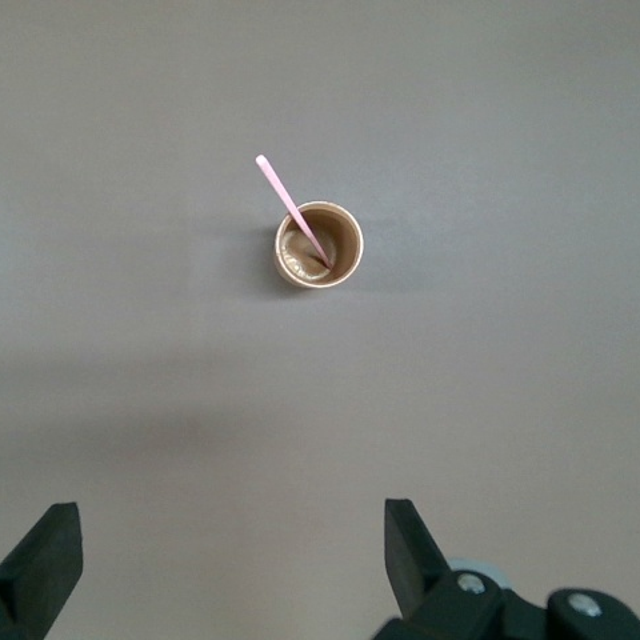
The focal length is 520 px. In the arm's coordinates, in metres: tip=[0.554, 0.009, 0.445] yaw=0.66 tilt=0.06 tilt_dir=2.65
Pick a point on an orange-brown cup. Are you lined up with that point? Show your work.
Orange-brown cup: at (336, 230)
Going straight down, the gripper lands at: (264, 349)
Gap right in the image ≈ 0.077 m
Gap up in the image ≈ 0.129 m
Image right, in the arm's axes = (cos(yaw), sin(yaw)) = (cos(0.66), sin(0.66)) = (0.790, 0.613)
Image up, in the arm's axes = (-sin(yaw), cos(yaw)) = (-0.613, 0.790)
Move = gap right × image right + gap up × image up = 0.077 × (0.790, 0.613) + 0.129 × (-0.613, 0.790) = (-0.018, 0.149) m
Target = tip + move = (0.554, 0.009) + (-0.018, 0.149) = (0.536, 0.158) m
Distance to move = √((-0.018)² + 0.149²) = 0.150 m
Lined up (within 0.02 m)? 0.150 ≥ 0.02, so no
